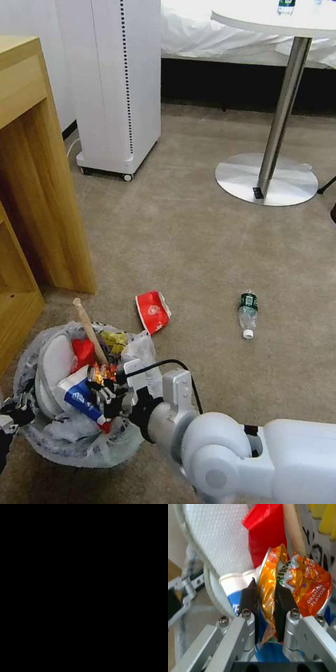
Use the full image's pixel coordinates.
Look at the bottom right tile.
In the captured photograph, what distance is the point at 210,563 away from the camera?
0.495 ft

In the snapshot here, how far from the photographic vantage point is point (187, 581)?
171 mm

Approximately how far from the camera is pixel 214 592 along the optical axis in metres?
0.16

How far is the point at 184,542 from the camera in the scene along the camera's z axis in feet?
2.58

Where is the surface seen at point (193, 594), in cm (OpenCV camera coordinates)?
(-9.1, 0.7, 17.7)

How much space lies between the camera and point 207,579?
15.8 centimetres

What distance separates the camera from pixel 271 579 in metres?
0.11

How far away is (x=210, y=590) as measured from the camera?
0.530ft

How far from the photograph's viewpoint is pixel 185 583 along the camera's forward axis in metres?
0.17
